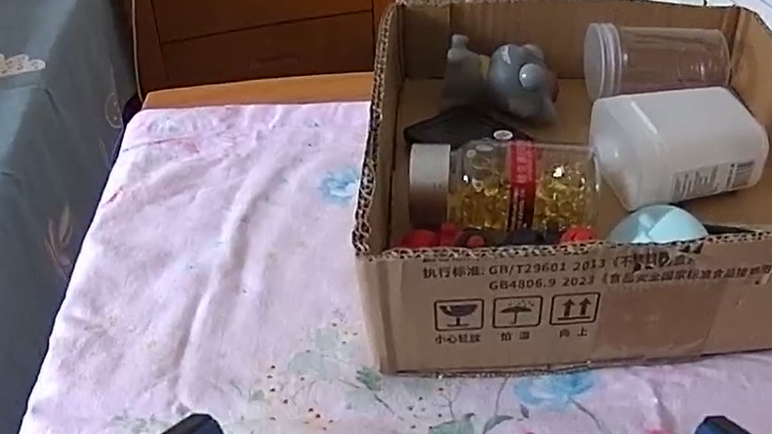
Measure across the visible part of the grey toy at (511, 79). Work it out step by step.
True size ≈ 6.9 cm
Edges: (445, 70), (558, 87)
Apparent size = √((558 − 445)² + (87 − 70)²) = 114 px
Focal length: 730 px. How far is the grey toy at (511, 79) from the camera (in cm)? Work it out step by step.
Depth = focal length × true size ÷ apparent size = 730 × 6.9 ÷ 114 = 44.2 cm
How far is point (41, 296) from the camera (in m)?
0.614
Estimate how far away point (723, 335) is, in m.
0.321
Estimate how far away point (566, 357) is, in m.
0.323
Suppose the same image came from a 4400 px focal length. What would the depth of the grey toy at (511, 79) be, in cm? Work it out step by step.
Depth = focal length × true size ÷ apparent size = 4400 × 6.9 ÷ 114 = 266.3 cm
